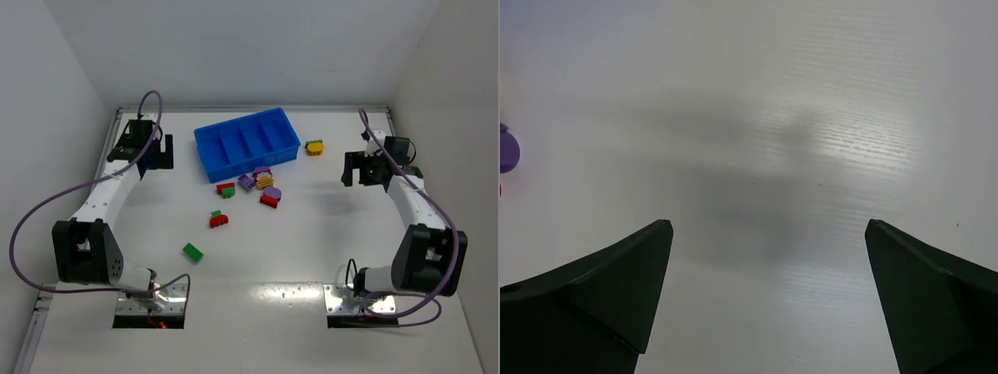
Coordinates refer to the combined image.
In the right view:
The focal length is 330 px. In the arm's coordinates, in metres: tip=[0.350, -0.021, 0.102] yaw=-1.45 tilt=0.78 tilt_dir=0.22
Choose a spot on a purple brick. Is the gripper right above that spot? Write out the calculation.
Purple brick: at (507, 150)
Going straight down, the gripper lands at: (782, 196)
Offset right in the picture ≈ -0.223 m
Offset up in the picture ≈ 0.037 m
Picture right, in the arm's axes = (cos(yaw), sin(yaw)) = (cos(-1.45), sin(-1.45)) = (0.121, -0.993)
Picture up, in the arm's axes = (-sin(yaw), cos(yaw)) = (0.993, 0.121)
Move = offset right × picture right + offset up × picture up = -0.223 × (0.121, -0.993) + 0.037 × (0.993, 0.121) = (0.010, 0.226) m
Goal = tip + move = (0.350, -0.021) + (0.010, 0.226) = (0.360, 0.205) m
Distance to move = √(0.010² + 0.226²) = 0.226 m
Lined up (within 0.02 m)? 0.226 ≥ 0.02, so no
